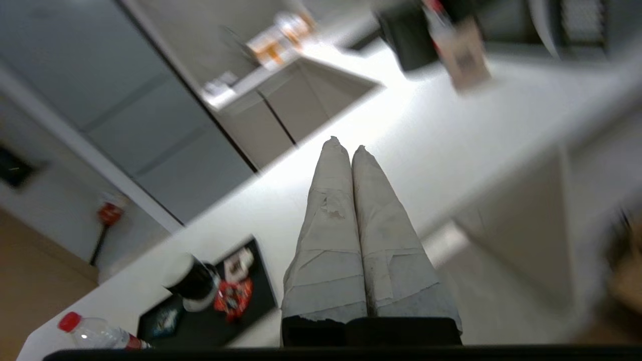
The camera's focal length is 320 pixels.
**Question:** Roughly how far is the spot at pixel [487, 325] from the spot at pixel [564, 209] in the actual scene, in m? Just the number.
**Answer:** 0.64

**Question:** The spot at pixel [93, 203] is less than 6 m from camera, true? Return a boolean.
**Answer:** true

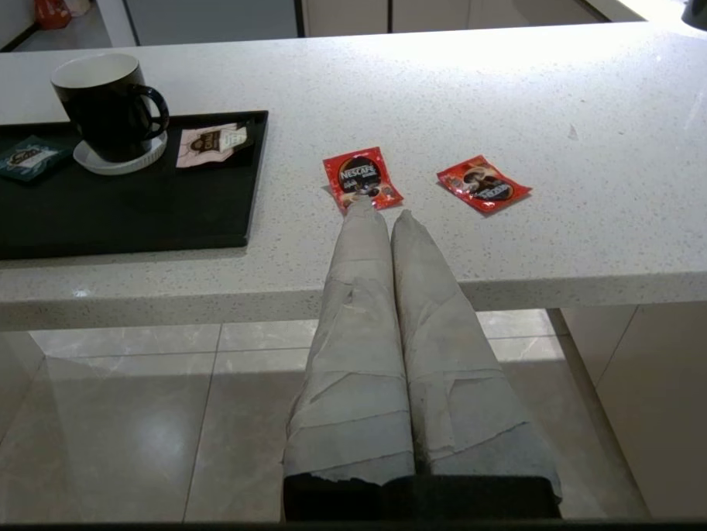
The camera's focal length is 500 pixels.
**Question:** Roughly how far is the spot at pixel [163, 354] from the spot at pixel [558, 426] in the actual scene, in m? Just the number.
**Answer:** 1.08

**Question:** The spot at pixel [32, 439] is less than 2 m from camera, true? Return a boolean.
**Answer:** true

